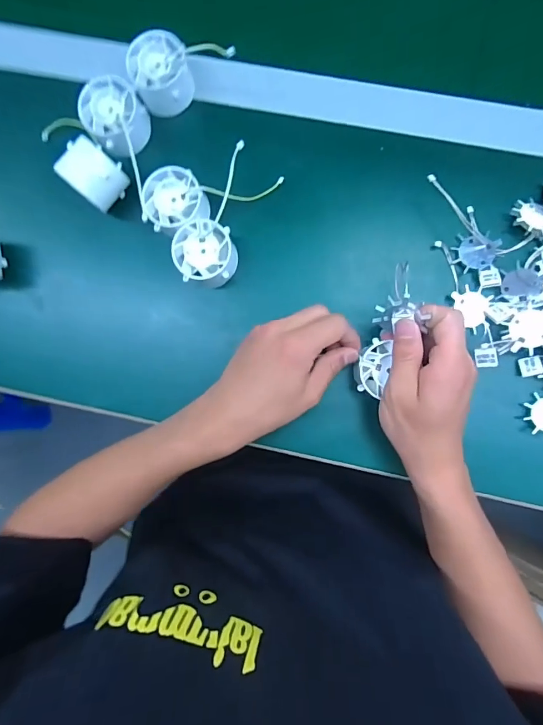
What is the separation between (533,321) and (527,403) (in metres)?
0.07

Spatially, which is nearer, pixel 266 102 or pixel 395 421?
pixel 395 421

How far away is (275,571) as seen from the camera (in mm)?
295

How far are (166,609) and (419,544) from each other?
0.733ft

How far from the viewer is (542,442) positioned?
0.34 metres

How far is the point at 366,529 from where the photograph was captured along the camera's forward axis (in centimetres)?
36.8

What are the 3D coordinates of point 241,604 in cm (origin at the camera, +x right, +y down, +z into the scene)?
(-1.9, 15.0, 25.4)

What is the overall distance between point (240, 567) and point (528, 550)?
979 millimetres

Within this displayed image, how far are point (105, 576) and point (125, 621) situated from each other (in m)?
0.14

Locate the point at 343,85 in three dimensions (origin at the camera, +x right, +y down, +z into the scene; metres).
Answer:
(0.065, -0.248, 0.366)

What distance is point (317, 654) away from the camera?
0.758 feet

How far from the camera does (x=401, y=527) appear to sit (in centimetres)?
37.4

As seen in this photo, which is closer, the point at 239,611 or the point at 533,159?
the point at 239,611

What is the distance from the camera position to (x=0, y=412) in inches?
43.23

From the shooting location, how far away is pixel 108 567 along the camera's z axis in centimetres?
37.2

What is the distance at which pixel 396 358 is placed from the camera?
30.4 cm

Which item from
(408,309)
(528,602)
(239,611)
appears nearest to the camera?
(239,611)

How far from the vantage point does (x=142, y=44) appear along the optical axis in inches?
13.45

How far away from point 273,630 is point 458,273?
30.8 cm

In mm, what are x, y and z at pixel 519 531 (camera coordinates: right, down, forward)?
(603, 411, 990)

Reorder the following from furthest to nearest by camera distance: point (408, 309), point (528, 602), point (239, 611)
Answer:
1. point (528, 602)
2. point (408, 309)
3. point (239, 611)

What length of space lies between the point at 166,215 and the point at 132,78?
0.384 ft

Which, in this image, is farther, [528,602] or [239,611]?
[528,602]
